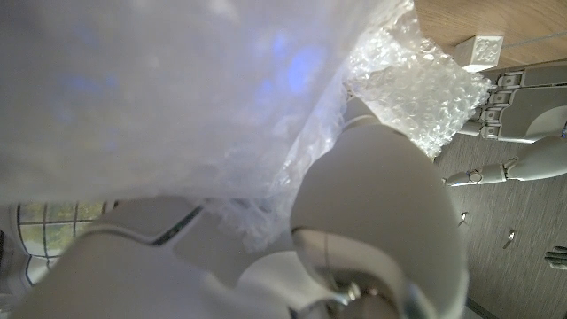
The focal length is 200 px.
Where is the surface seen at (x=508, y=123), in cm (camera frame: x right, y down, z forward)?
(30.3, -5.4, 26.9)

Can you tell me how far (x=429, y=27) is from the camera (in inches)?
14.79

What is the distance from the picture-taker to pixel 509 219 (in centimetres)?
154.6

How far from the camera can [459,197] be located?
1.764 m

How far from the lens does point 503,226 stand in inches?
61.72

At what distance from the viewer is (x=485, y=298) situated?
5.348 feet

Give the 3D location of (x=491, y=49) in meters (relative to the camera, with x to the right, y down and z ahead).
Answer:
(0.420, -0.223, 0.405)

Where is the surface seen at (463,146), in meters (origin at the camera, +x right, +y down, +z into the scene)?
(1.517, -0.158, 1.689)

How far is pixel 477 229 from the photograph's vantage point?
167.8cm

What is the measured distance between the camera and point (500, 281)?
1.569m

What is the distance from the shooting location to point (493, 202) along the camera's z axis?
1.616m

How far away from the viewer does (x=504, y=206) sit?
1.569 m

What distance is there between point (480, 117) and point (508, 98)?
3.3 centimetres
